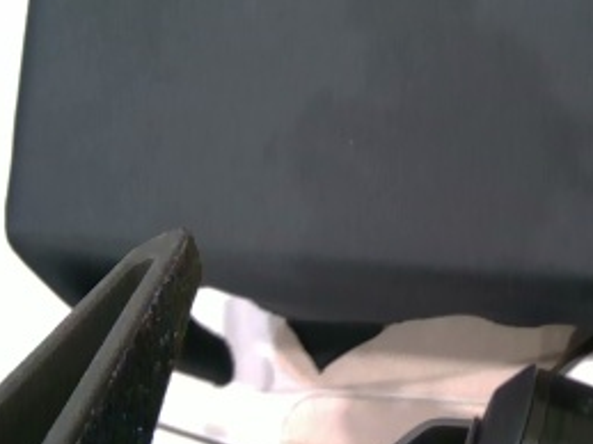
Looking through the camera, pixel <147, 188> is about 36.4 cm away.
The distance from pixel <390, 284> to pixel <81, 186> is 15.1 cm.
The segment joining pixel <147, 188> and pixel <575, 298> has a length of 20.9 cm.
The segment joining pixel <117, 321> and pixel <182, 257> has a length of 2.0 cm.
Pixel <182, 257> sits 12.1 cm from the camera.
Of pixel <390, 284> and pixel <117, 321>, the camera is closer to pixel <117, 321>.
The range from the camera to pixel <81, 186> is 36.8 cm.
